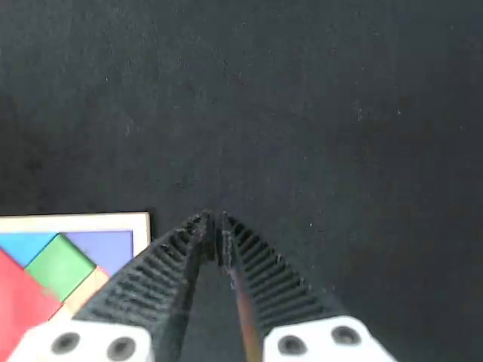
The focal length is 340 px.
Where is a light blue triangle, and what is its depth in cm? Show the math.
Pixel: (23, 246)
Edges: (28, 233), (28, 263)
Span in the image = 263 - 233 = 30 px
Actual span: about 2.2 cm
Distance from the camera = focal length * actual span / span in the image = 340 * 2.2 / 30 = 24.9 cm
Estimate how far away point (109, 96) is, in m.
0.243
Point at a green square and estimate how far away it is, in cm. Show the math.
Pixel: (61, 267)
Edges: (42, 250), (78, 284)
Span in the image = sqrt((78 - 42)^2 + (284 - 250)^2) = 50 px
Actual span: about 3.5 cm
Distance from the camera = focal length * actual span / span in the image = 340 * 3.5 / 50 = 23.8 cm
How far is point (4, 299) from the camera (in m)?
0.245
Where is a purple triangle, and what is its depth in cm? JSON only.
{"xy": [108, 248], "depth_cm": 24.6}
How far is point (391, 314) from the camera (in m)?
0.256
